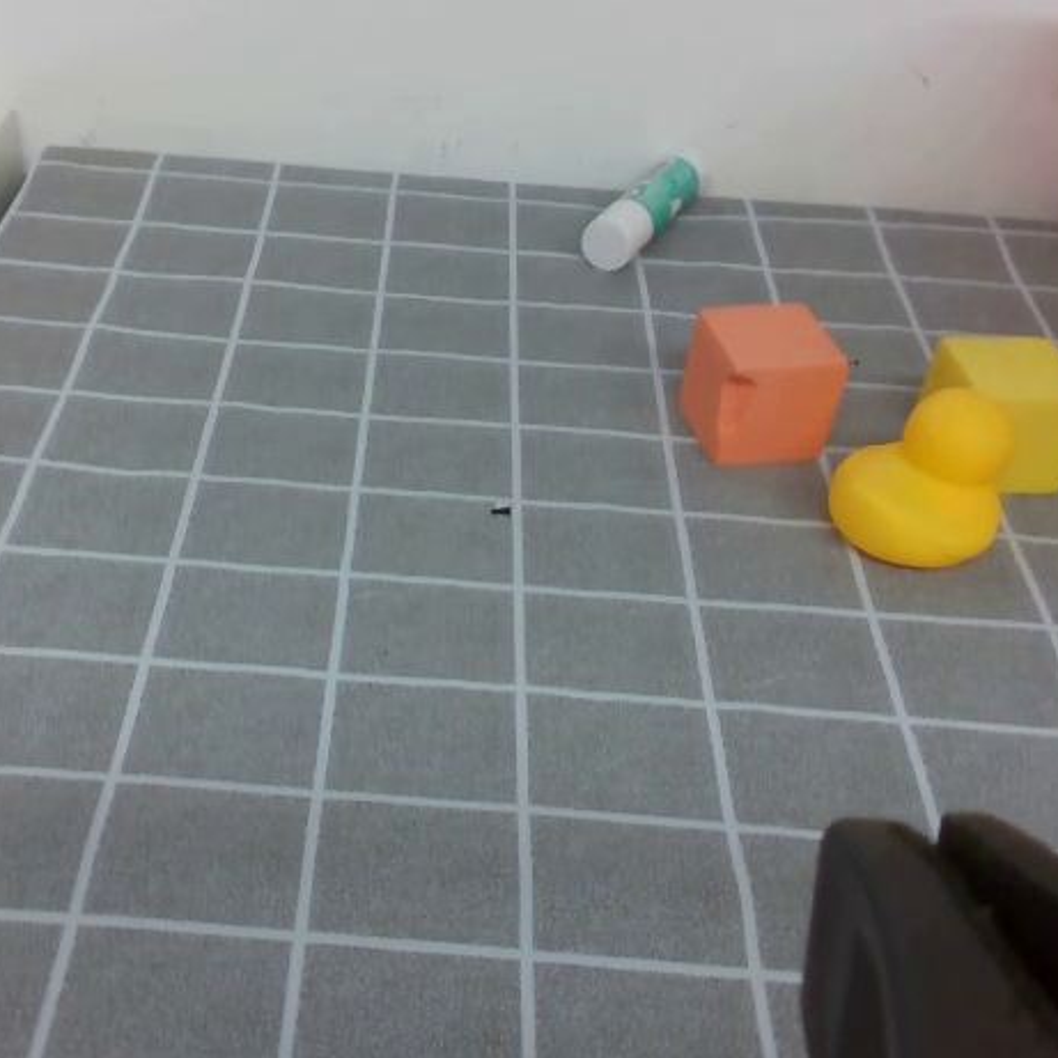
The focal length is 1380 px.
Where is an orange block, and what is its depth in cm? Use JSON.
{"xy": [765, 379], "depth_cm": 42.2}
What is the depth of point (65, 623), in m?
0.379
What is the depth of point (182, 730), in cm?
35.0
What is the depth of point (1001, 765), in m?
0.352
